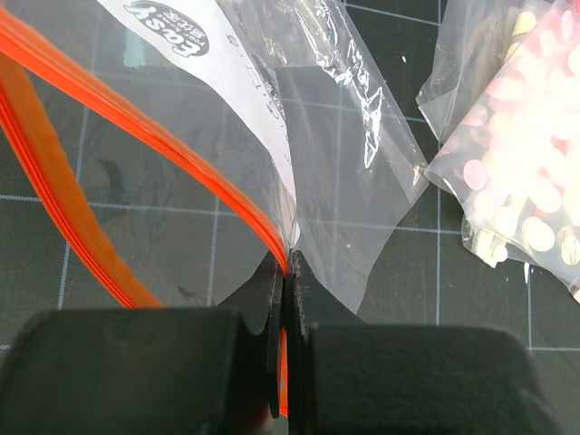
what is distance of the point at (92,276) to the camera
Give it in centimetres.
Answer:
Estimated at 26.8 cm.
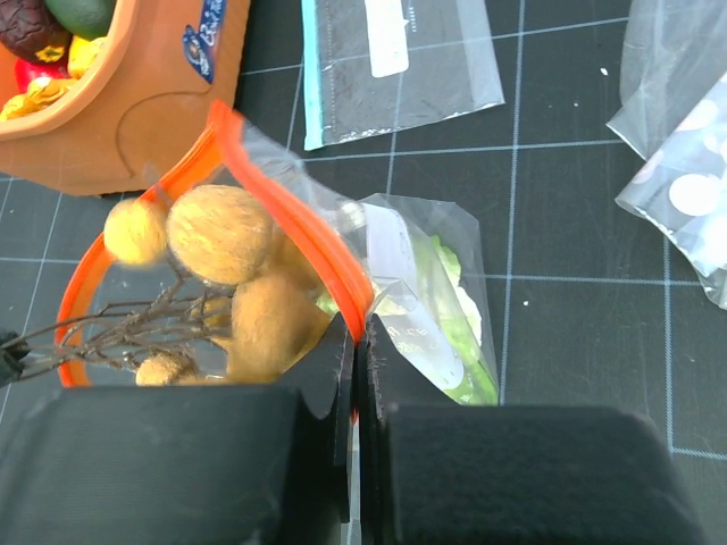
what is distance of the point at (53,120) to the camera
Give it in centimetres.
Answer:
Estimated at 30.1 cm.
